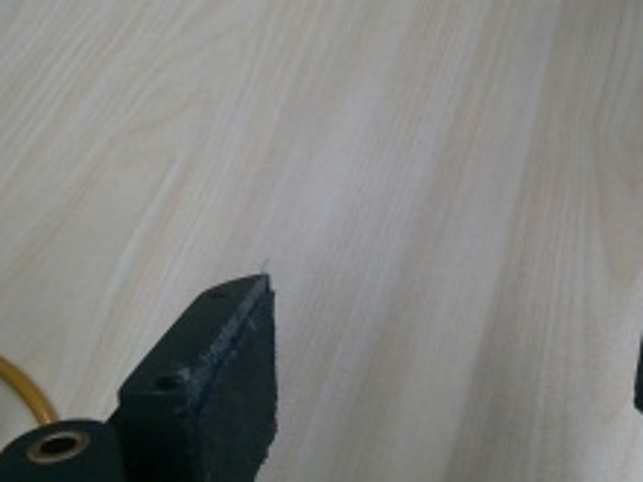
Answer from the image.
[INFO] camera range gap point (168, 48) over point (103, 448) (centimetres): 20.4
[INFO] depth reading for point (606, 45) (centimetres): 23.1
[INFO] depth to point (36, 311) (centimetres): 21.6
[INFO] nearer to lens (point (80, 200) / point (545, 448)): point (545, 448)
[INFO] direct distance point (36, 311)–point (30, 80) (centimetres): 11.1
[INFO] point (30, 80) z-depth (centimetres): 27.8
